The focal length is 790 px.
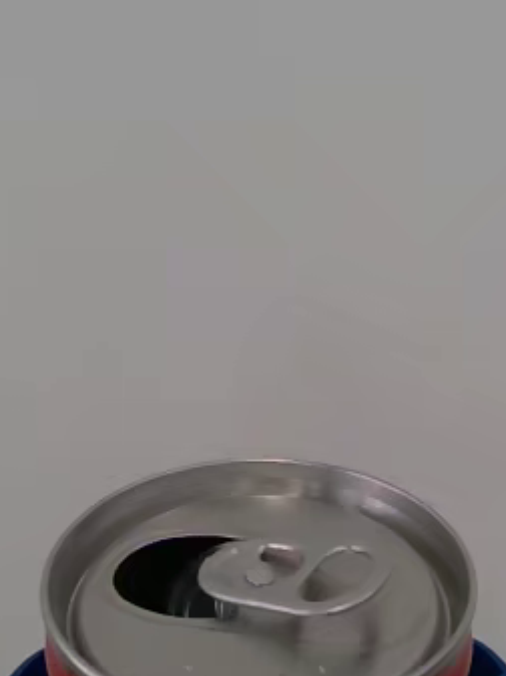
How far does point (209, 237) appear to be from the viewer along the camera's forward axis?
0.19m

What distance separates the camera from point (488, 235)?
0.19 m

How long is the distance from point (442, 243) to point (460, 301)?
0.01 meters

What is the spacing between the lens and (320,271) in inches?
7.56

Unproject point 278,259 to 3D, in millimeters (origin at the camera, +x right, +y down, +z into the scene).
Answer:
(6, -19, 192)

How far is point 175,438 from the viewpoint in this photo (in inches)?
8.13

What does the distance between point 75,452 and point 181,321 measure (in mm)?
47

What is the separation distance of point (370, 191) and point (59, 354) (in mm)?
87

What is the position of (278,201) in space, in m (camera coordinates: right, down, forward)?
(0.006, -0.032, 0.188)

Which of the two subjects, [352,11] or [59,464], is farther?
[59,464]

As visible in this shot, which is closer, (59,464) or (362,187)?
(362,187)

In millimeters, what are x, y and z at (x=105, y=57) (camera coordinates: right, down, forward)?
(-33, -63, 181)

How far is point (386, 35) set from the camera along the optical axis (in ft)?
0.58

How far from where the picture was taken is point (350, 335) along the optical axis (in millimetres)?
196

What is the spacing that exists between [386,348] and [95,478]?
0.278ft

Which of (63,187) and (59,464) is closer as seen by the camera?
(63,187)

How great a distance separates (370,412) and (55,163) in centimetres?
9.8

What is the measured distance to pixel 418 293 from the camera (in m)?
0.19

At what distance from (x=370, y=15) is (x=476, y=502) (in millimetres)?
123

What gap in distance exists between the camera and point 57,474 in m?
0.21

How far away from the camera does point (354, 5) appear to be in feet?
0.57
